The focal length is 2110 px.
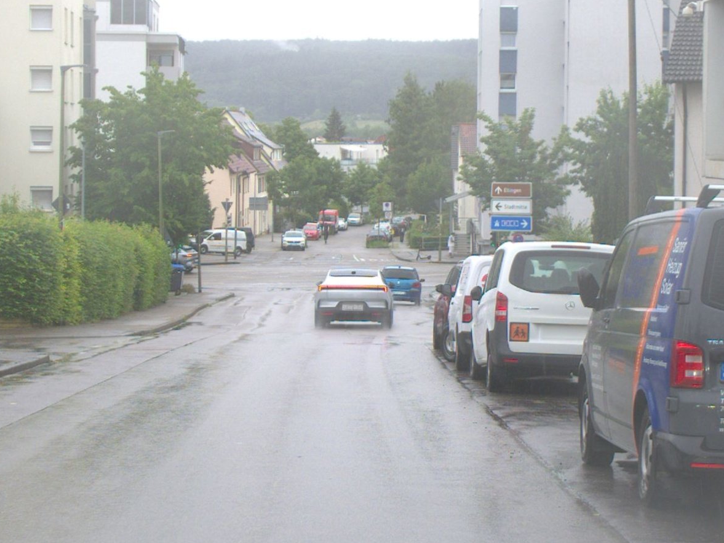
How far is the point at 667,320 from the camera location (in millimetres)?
13408

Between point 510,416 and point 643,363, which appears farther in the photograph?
point 510,416

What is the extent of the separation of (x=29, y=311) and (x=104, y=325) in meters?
3.76

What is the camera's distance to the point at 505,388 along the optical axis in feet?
88.5

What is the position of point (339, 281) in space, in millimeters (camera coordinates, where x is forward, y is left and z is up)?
(53193, 568, -260)

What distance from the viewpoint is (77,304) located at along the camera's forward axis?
49073mm

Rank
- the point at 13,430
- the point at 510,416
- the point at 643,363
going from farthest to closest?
the point at 510,416, the point at 13,430, the point at 643,363

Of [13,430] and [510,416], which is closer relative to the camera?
[13,430]

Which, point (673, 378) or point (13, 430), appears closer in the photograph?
point (673, 378)

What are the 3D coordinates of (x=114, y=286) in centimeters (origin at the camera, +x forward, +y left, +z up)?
(5341, 631, -38)

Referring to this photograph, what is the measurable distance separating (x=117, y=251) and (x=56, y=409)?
31.0 meters

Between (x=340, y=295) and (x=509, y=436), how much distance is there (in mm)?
27160

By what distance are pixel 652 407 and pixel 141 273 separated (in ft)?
147

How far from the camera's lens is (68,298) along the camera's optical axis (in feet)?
158

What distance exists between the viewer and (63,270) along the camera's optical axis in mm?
47507

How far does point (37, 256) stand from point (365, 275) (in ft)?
32.8

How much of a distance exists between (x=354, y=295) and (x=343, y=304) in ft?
1.22

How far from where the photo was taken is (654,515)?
13023 millimetres

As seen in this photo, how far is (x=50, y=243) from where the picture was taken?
155ft

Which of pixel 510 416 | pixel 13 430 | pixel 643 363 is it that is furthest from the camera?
pixel 510 416

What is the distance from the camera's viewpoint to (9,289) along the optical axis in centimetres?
4661

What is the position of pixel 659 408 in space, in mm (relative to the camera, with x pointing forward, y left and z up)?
(13736, -1924, -878)

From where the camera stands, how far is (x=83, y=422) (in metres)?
20.1
